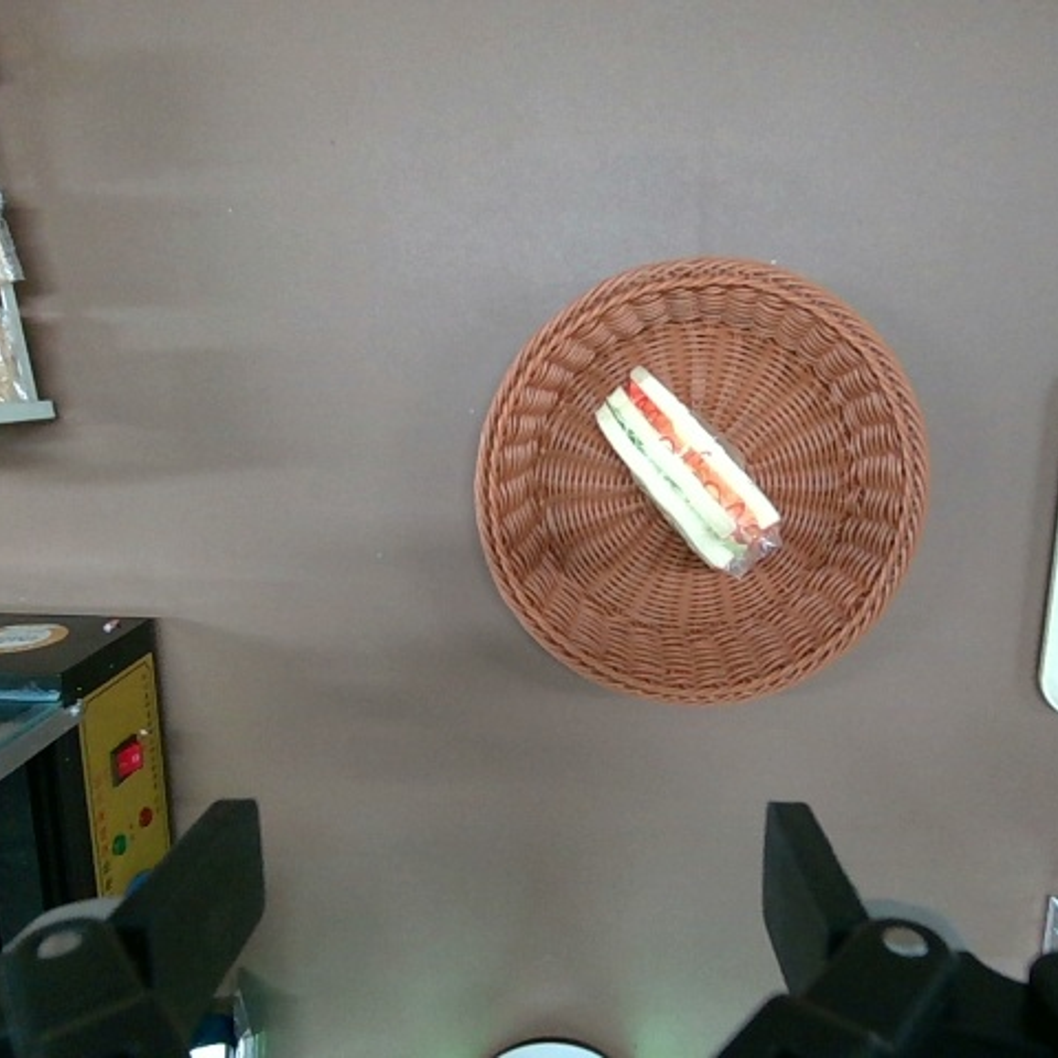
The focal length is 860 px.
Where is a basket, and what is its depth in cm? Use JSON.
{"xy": [757, 347], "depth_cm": 57.5}
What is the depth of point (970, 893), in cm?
67.4
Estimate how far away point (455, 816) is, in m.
0.663
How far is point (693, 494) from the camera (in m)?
0.510
